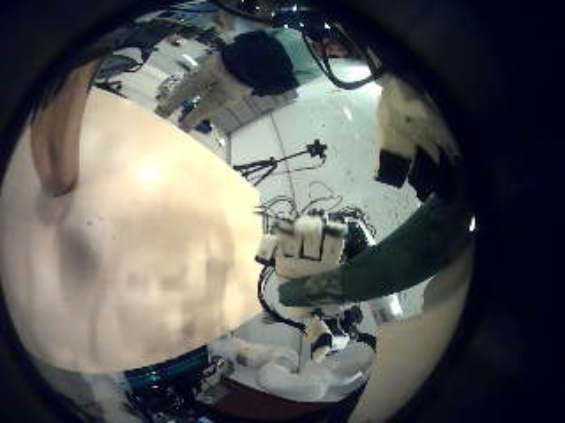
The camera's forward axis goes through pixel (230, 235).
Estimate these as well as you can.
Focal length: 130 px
Please tell me whether the point at column 126, row 157 or the point at column 278, row 335 is farther from the camera.
=> The point at column 278, row 335 is further.
Would the point at column 161, row 277 be farther from the viewpoint than the point at column 184, row 127? (Y/N)
=> N
Please verify whether the lens is less than 57 centimeters from the point at column 145, row 293. (Y/N)
=> Y
Does the point at column 149, row 298 fall at a range of less than 20 centimeters from the camera? (Y/N)
=> N
Can you tell how far the point at column 182, row 198 is from the camera (cm)? Roughly is fine.
=> I'd estimate 38 centimeters.
Can you estimate how far the point at column 149, row 298 is from the point at column 184, row 127 (cm)? Roughly is fine.
=> roughly 151 centimeters
